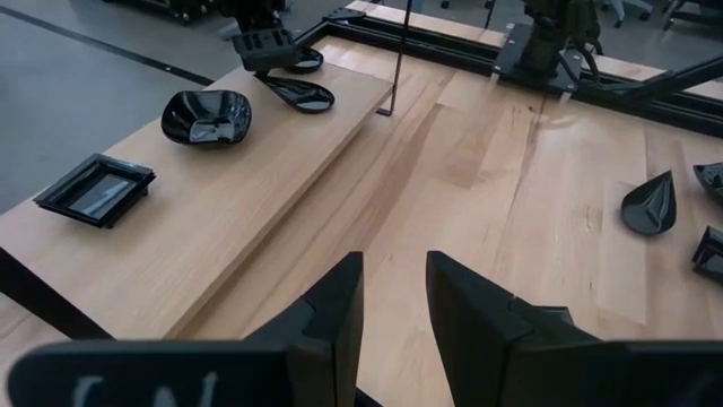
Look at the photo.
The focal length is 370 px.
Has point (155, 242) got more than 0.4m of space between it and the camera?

No

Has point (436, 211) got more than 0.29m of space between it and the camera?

Yes

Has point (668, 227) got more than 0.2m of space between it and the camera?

Yes

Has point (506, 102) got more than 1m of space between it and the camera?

No

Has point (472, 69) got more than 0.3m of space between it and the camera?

Yes

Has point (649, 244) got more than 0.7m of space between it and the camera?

No

